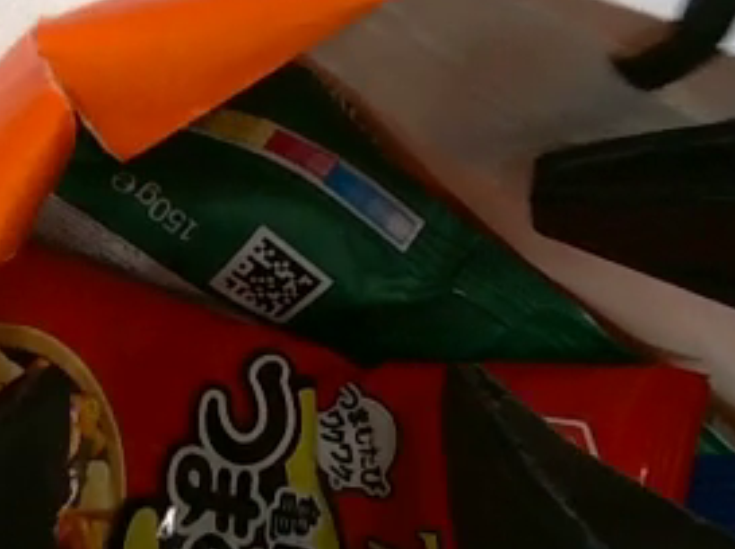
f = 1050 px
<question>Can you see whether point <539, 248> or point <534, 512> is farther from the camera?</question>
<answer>Point <539, 248>.</answer>
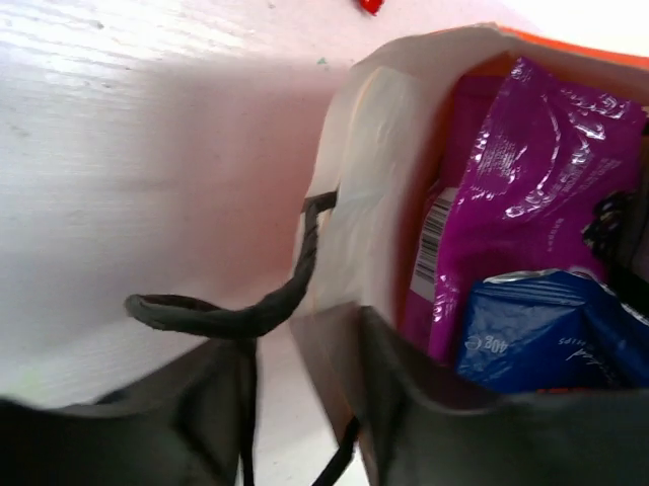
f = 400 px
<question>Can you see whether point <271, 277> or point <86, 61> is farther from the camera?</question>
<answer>Point <271, 277>.</answer>
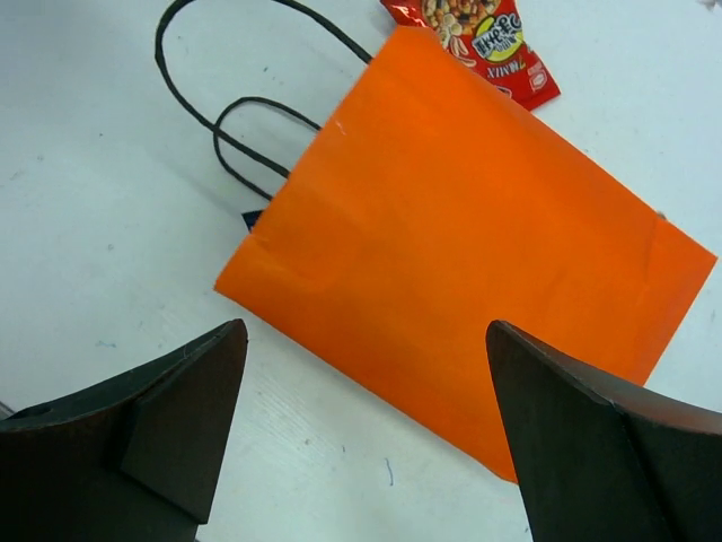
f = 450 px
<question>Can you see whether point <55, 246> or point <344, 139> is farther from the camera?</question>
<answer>Point <55, 246>.</answer>
